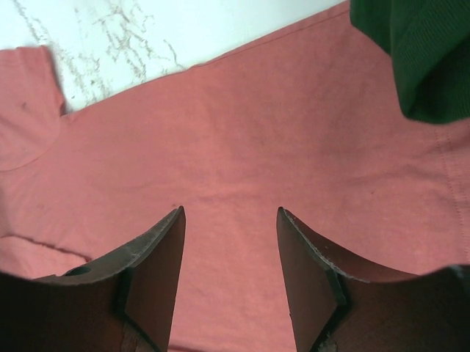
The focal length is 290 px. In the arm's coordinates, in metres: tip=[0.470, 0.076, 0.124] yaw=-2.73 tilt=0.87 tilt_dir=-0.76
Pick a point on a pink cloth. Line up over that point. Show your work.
Pink cloth: pixel (291, 122)
Where the gripper would land: (283, 190)
Offset right in the picture ≈ 0.006 m
Offset up in the picture ≈ 0.057 m
Picture right, in the arm's axes = (cos(yaw), sin(yaw)) = (cos(-2.73), sin(-2.73)) = (-0.916, -0.400)
Picture up, in the arm's axes = (-sin(yaw), cos(yaw)) = (0.400, -0.916)
Move = offset right × picture right + offset up × picture up = 0.006 × (-0.916, -0.400) + 0.057 × (0.400, -0.916) = (0.017, -0.055) m
Goal = tip + move = (0.470, 0.076) + (0.017, -0.055) = (0.487, 0.021) m
Length of the move = √(0.017² + (-0.055)²) = 0.058 m
Lined up to begin with (within 0.02 m)? 0.058 ≥ 0.02, so no
